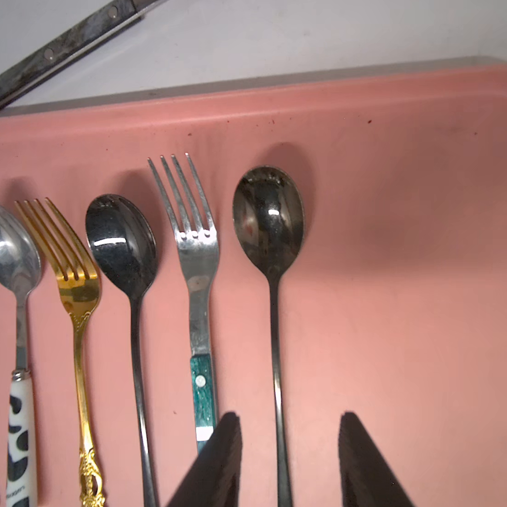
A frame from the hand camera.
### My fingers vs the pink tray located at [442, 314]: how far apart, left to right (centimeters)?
right by 8.3cm

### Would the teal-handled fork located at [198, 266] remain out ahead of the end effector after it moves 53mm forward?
yep

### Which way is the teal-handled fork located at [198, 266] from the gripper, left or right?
left

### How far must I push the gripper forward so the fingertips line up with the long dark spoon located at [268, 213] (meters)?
approx. 0.086m

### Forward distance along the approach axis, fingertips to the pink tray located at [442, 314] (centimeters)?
approx. 7.5cm

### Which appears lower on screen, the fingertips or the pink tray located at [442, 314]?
the fingertips

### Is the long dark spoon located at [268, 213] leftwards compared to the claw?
yep

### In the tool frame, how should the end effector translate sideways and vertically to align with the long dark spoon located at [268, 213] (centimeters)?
left by 1.1cm, up by 3.4cm

